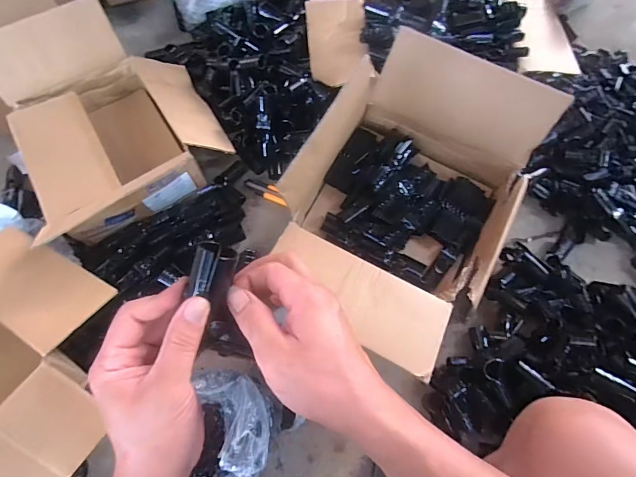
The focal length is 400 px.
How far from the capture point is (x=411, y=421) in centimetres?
27.6

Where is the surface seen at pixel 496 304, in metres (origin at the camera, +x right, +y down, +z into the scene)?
(0.334, 0.121, 0.783)

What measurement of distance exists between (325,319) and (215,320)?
0.287 feet

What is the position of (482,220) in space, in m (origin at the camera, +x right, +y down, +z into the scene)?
(0.320, -0.038, 0.800)

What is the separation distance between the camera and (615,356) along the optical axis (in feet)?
2.12

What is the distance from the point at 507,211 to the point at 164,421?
2.186 ft

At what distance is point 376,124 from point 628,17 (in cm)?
92.8

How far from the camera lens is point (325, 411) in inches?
10.43

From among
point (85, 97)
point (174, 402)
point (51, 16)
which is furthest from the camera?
point (85, 97)

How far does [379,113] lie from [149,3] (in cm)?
81.8

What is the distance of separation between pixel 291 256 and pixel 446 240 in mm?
498

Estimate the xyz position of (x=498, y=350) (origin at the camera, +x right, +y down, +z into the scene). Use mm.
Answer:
(287, 176, 669)

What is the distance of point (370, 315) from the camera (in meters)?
0.65

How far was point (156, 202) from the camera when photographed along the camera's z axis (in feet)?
2.48

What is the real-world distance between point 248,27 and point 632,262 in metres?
0.98

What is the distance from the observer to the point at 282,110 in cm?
83.6

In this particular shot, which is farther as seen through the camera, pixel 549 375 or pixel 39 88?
pixel 39 88

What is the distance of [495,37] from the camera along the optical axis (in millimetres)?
856

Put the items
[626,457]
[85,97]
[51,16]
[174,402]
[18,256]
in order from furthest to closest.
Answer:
[85,97]
[51,16]
[18,256]
[626,457]
[174,402]

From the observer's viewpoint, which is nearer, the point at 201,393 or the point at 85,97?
the point at 201,393

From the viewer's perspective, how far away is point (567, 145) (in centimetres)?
86.0

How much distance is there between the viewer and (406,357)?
0.62m

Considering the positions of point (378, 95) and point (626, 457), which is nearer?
point (626, 457)
